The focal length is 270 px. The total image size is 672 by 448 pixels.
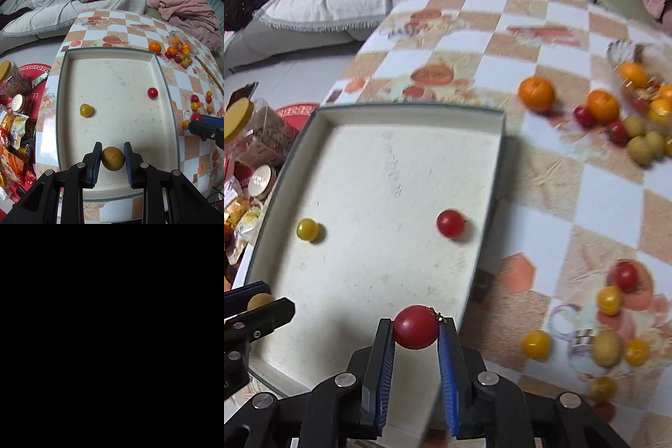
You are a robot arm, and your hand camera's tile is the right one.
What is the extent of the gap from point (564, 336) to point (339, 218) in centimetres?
22.3

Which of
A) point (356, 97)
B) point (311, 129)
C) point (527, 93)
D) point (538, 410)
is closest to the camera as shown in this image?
point (538, 410)

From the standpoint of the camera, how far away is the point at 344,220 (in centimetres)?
24.5

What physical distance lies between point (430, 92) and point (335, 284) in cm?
22.7

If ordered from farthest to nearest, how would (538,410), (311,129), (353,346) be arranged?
(311,129), (353,346), (538,410)

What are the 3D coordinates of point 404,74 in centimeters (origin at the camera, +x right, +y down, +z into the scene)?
(-4.8, -18.8, 30.3)

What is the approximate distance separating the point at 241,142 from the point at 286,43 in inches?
46.65

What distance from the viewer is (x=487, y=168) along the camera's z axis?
24.0 centimetres

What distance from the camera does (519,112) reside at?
0.26 meters

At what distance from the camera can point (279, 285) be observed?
23.7 cm

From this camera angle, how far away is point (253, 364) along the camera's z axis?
0.637ft

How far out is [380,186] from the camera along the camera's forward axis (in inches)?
9.84

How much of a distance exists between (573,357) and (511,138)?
19.9cm

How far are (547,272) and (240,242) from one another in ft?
1.59

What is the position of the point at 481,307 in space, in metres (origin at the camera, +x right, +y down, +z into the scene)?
(0.027, 0.064, 0.204)

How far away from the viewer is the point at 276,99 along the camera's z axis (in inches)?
49.44

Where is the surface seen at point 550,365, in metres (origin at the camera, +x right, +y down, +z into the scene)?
(0.082, 0.105, 0.180)

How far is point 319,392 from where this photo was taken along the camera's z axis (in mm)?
60

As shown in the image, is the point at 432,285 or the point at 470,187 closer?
the point at 432,285

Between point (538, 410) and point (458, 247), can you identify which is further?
point (458, 247)

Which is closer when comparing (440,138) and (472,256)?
(472,256)

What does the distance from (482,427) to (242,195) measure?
0.63 m

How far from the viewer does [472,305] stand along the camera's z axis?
206 millimetres
